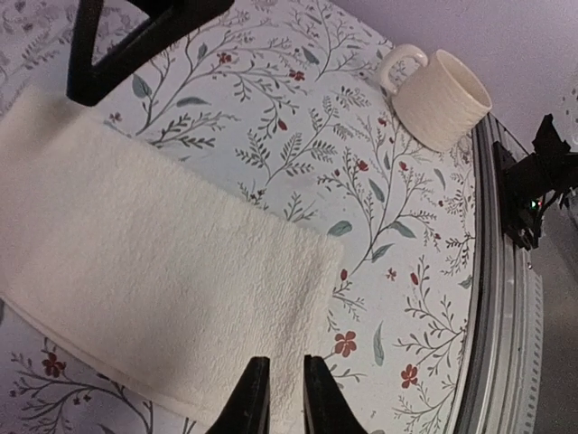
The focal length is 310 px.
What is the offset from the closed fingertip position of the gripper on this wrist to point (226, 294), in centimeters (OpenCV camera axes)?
(-3.5, -0.4, 8.0)

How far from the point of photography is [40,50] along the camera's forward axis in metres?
0.189

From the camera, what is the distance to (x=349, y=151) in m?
0.269

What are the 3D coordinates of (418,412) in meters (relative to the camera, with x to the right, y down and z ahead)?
(0.099, 0.149, 0.182)

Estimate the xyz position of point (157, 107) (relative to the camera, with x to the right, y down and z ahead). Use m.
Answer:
(-0.098, -0.080, 0.212)

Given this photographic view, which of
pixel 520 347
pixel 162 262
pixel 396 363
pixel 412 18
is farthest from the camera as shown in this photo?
pixel 412 18

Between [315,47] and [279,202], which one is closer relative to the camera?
[279,202]

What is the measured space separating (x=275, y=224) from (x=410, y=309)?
4.94 inches

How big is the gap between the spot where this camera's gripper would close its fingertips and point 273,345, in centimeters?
8.1

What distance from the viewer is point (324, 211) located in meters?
0.229

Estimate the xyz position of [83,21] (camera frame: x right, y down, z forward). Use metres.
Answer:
(-0.079, -0.075, 0.086)

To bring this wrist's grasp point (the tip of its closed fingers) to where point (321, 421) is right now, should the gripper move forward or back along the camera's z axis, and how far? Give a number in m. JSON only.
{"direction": "back", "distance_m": 0.035}

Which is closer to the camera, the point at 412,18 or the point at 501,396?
the point at 501,396

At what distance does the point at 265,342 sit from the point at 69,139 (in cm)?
18.6

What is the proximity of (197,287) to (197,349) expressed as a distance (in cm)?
3.5

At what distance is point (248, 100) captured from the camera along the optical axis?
0.250 metres

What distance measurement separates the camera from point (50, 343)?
0.395 feet

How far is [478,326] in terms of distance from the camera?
243 mm

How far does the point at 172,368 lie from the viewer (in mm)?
143

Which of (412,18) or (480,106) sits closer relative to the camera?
(480,106)

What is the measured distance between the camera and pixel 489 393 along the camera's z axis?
0.214m

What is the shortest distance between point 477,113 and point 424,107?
6.1 centimetres

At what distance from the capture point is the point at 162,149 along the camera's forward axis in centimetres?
19.8

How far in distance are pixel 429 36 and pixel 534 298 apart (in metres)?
0.465

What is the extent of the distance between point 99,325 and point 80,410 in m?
0.049

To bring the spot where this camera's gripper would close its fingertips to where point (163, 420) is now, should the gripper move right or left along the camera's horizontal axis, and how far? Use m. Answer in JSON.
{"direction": "left", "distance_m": 0.065}

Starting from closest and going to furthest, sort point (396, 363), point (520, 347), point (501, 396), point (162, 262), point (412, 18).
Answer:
point (162, 262) < point (396, 363) < point (501, 396) < point (520, 347) < point (412, 18)
